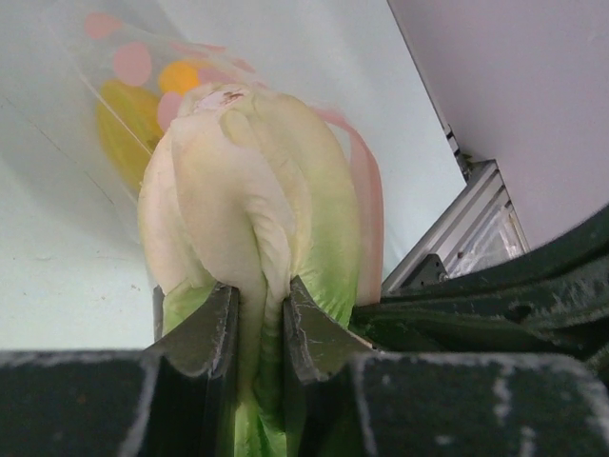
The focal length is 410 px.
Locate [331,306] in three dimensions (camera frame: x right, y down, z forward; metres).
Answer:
(0.010, 0.030, 0.158)

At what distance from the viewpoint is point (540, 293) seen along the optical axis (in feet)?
0.514

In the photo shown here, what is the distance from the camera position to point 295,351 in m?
0.080

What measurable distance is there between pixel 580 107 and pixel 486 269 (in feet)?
1.597

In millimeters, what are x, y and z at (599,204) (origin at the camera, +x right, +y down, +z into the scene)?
(414, -34, 612)

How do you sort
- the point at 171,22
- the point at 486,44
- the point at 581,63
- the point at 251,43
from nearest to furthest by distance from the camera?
the point at 171,22
the point at 251,43
the point at 581,63
the point at 486,44

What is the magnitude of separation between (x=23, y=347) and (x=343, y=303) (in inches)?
10.06

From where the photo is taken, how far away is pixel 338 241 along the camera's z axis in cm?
15.5

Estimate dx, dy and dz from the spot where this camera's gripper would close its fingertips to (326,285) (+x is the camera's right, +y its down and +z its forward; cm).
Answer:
(2.3, 0.2, 0.7)

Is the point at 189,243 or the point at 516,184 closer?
the point at 189,243

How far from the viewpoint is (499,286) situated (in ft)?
0.570

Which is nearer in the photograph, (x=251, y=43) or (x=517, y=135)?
(x=251, y=43)

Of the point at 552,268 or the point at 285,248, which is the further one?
the point at 552,268

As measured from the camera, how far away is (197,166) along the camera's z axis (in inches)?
4.68

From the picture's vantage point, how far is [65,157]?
11.84 inches

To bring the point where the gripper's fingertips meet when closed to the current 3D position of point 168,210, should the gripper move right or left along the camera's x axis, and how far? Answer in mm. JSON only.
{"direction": "left", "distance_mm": 30}

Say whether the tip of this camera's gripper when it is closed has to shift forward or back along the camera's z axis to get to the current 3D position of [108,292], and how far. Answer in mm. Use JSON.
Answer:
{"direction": "forward", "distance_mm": 168}

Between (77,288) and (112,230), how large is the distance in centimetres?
5.2

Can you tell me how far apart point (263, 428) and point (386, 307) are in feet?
0.298

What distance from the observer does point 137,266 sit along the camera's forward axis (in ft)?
1.085

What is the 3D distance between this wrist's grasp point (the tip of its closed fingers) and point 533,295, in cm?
10.0

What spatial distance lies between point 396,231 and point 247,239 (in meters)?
0.429

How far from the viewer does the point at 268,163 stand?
121 millimetres

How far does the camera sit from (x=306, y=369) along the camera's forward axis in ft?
0.210

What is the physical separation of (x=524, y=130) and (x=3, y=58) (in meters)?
0.629

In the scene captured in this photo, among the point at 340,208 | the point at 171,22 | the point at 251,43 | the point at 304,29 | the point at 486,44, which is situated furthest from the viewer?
the point at 486,44

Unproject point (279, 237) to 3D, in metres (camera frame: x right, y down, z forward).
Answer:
(-0.007, 0.003, 0.118)
